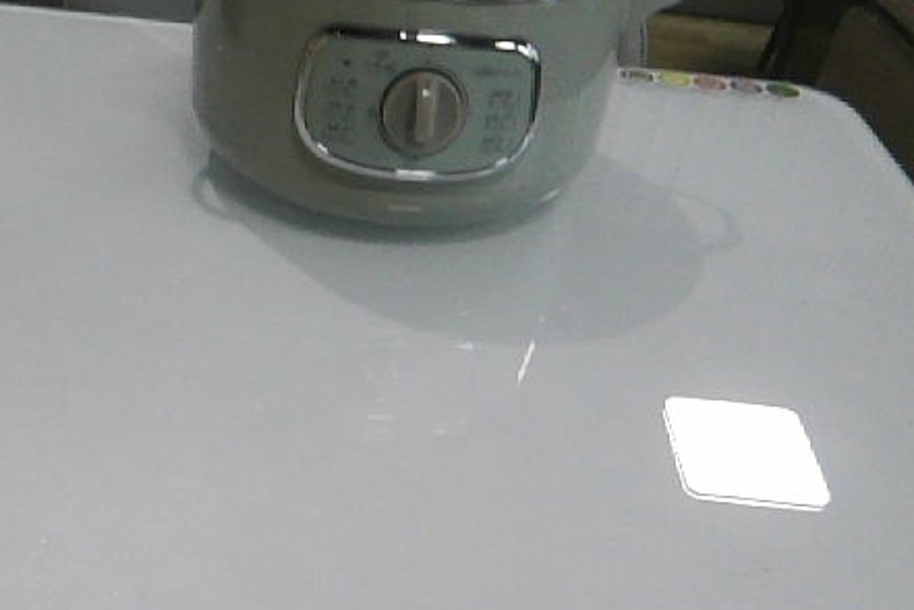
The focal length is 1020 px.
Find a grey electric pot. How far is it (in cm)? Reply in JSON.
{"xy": [401, 98], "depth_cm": 49.8}
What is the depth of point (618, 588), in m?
0.390
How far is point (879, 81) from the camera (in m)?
1.441
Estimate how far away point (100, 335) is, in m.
0.489
